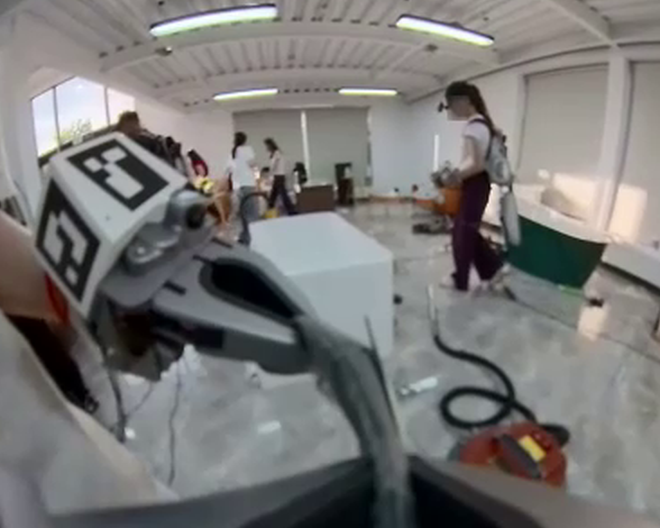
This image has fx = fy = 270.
The Euclidean distance from the surface at [316, 269] to the vacuum cleaner at pixel [518, 453] measures 102 centimeters.
Relative to the camera, the surface at [574, 215] sits at a depth of 288 centimeters.
Seen from the camera, the vacuum cleaner at pixel [518, 453] lies at a depth of 38 centimeters.
The surface at [320, 199] appears at a camera distance of 376 centimeters.
From the camera's viewpoint, the closer of the surface at [646, 379] and the surface at [532, 101] is the surface at [646, 379].
By my estimate, the surface at [278, 447] is 98 centimeters from the camera.
Relative to the camera, the surface at [570, 215] sits at a depth of 295 centimeters.
